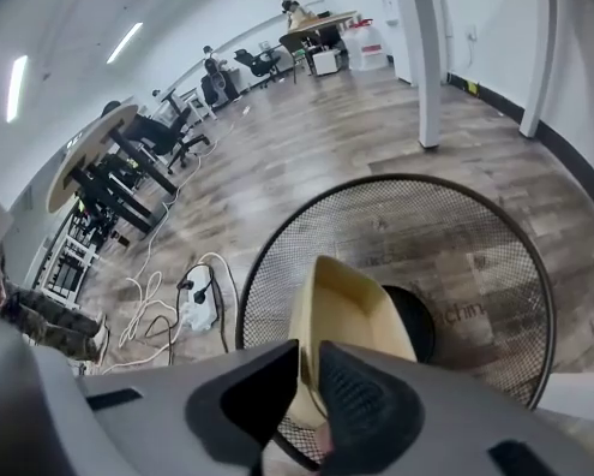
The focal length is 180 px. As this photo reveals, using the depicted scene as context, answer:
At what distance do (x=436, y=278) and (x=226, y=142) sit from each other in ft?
6.095

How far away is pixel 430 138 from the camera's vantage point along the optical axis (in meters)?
0.474

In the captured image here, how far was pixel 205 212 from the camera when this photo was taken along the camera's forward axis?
0.895 metres

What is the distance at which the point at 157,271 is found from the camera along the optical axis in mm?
815

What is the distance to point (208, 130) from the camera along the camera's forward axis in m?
2.716

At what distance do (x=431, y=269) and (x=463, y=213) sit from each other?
0.187 m

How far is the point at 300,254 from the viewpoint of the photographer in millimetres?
484

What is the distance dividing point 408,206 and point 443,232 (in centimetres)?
11.5

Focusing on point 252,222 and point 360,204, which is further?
point 252,222

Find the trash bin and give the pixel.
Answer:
(487, 254)

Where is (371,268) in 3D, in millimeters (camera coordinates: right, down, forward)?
(166, 67, 378)

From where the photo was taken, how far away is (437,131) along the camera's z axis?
1.464ft

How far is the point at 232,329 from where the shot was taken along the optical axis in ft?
1.487

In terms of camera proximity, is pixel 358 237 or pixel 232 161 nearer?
pixel 358 237

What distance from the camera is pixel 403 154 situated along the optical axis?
539 millimetres

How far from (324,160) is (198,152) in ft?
6.267

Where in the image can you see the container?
(343, 315)

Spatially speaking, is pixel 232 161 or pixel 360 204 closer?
pixel 360 204

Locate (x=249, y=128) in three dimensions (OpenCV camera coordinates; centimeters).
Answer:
(-44.9, -101.2, 153.0)
